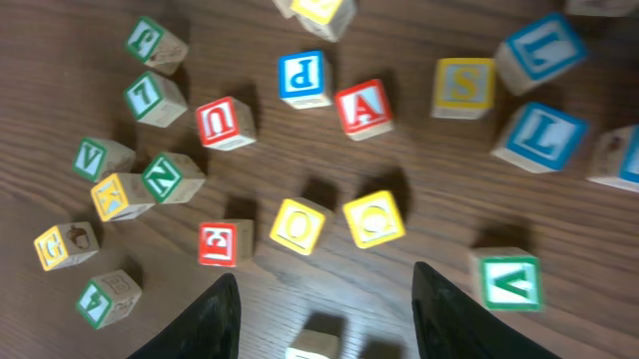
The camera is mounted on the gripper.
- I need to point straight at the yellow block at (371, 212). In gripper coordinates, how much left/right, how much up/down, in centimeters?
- right by 3.4 centimeters and down by 3.2 centimeters
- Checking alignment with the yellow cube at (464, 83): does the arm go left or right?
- right
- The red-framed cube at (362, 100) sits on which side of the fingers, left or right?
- right
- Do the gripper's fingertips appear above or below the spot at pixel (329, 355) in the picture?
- above
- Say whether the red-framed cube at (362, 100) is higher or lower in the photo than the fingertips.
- higher
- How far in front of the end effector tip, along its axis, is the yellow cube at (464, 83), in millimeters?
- roughly 125 millimeters
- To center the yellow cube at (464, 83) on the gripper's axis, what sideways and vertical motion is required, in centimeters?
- right by 8.7 centimeters and up by 4.3 centimeters
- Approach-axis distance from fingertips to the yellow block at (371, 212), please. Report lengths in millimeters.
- roughly 102 millimeters
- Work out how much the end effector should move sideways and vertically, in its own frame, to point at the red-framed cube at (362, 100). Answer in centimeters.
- right by 2.9 centimeters and up by 3.1 centimeters
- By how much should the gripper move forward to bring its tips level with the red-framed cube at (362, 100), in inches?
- roughly 5.3 inches
